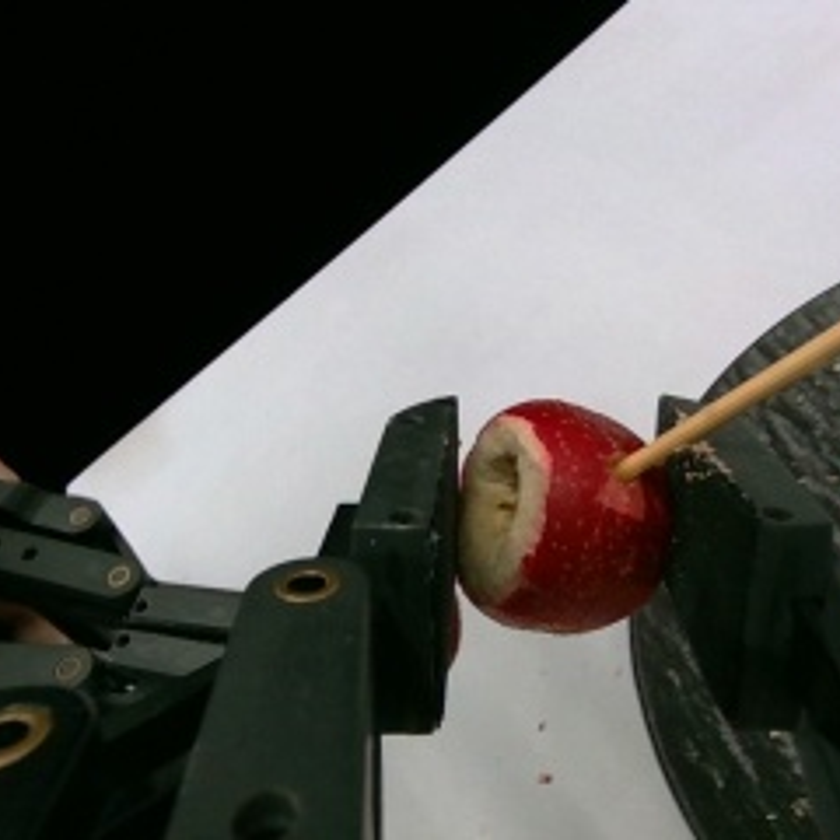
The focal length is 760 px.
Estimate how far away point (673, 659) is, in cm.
18.8
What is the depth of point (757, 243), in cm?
30.1
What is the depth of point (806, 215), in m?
0.297
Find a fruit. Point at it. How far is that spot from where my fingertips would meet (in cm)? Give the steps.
Where the fingertips would meet: pixel (565, 478), depth ≈ 11.2 cm
Fruit: pixel (565, 530), depth ≈ 9.1 cm
Ahead = object depth - fingertip depth = 9.1 - 11.2 = -2.1 cm
Right of the fingertips ≈ -0.2 cm
Down from the fingertips ≈ 0.5 cm
Straight-line distance = √(ahead² + right² + down²) = √((-2.1)² + (-0.2)² + 0.5²) = 2.2 cm
